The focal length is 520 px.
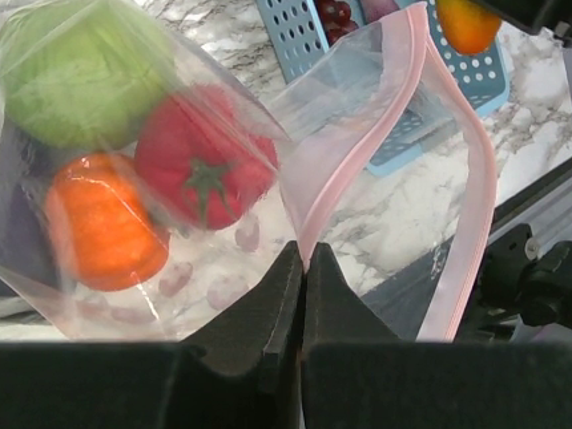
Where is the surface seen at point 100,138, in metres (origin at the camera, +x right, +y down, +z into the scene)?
(-0.100, -0.042, 0.291)

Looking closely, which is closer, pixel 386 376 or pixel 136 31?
pixel 386 376

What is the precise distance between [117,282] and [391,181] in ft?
1.065

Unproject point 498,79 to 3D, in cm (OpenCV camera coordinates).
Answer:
(21.7, -13.9, 50.9)

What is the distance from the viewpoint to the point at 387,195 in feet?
1.787

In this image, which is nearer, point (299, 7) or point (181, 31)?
point (299, 7)

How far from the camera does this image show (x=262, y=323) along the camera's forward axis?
89 millimetres

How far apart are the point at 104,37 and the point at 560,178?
659 millimetres

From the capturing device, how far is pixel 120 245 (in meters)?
0.294

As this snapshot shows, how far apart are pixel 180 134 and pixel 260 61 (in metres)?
0.198

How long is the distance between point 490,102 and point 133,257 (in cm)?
37.1

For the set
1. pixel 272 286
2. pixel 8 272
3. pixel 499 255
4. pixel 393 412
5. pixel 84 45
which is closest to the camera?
pixel 393 412

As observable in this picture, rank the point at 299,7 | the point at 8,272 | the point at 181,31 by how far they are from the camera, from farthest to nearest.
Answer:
1. the point at 181,31
2. the point at 299,7
3. the point at 8,272

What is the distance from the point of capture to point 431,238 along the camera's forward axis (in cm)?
58.3

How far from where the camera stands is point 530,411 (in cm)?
3.0

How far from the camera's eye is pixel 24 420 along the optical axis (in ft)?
0.105

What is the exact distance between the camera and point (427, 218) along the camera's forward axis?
57.7 cm

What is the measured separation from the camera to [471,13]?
0.371 metres

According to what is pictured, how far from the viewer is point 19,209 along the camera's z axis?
0.991ft

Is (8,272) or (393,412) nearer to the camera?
(393,412)

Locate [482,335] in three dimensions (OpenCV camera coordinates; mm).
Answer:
(240, 148, 625)

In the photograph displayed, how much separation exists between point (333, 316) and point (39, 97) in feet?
0.818

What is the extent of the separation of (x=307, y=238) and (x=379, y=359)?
10.5 cm
